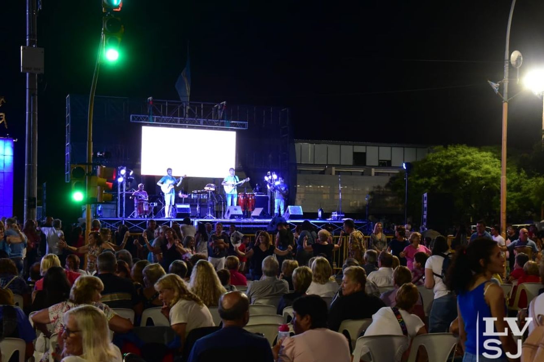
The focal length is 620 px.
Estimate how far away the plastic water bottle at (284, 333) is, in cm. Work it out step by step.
Edge pixels: (283, 323), (280, 342)
Physical span: about 16.2 cm
Apparent span = sqrt((283 - 280)^2 + (342 - 323)^2) = 19 px
Depth = focal length * physical span / apparent span = 620 * 16.2 / 19 = 528.6 cm
